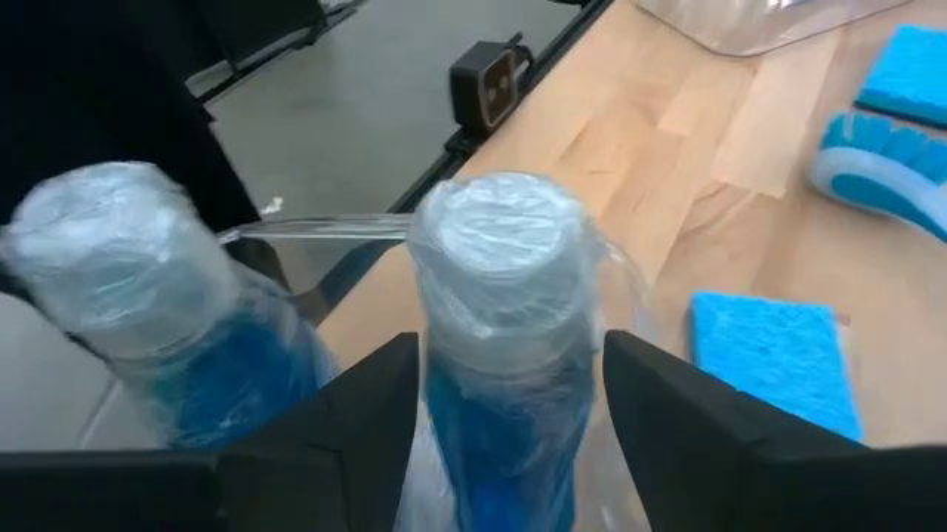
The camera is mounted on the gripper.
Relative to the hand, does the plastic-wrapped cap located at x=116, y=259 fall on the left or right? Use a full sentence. To grasp the plastic-wrapped cap located at x=116, y=259, the jaws have to slide left.
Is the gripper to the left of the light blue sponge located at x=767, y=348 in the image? Yes
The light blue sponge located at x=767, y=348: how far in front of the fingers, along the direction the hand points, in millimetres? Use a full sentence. The forward distance from the fingertips along the tool axis to the light blue sponge located at x=767, y=348 is 97 millimetres.
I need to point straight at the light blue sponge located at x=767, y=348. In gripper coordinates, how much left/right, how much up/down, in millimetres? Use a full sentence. To center the light blue sponge located at x=767, y=348 on the tool axis, the gripper moves 127 millimetres right and 55 millimetres down.
